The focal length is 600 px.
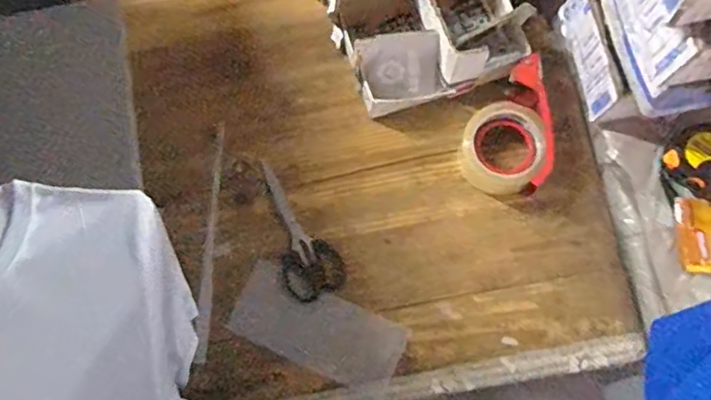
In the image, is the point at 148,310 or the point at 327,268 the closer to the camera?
the point at 148,310

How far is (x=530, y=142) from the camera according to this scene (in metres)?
0.712

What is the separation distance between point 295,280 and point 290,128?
0.196 metres

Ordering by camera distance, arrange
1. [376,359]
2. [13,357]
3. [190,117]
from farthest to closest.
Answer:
1. [190,117]
2. [376,359]
3. [13,357]

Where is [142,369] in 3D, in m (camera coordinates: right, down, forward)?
(-0.212, 0.168, 0.593)

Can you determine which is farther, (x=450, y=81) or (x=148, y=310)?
(x=450, y=81)

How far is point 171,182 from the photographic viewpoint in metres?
0.752

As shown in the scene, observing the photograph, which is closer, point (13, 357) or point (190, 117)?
point (13, 357)

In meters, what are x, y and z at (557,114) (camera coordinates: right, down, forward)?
(0.254, -0.108, 0.756)

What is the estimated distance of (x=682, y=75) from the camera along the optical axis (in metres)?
0.548

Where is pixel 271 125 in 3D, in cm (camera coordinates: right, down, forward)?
(-11.0, -9.6, 77.2)

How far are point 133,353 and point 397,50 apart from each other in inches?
17.60

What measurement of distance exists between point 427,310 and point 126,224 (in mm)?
350

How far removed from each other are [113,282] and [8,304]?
104 millimetres

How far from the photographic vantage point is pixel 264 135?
2.524 feet

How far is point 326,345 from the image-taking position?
0.711 meters

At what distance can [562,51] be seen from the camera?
79.3cm

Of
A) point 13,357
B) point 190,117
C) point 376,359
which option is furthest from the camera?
point 190,117

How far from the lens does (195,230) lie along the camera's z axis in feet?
2.418

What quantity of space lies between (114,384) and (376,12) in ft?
1.780

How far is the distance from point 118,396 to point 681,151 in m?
0.663

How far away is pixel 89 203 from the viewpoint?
1.975ft

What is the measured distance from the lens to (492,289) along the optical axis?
70.8 centimetres
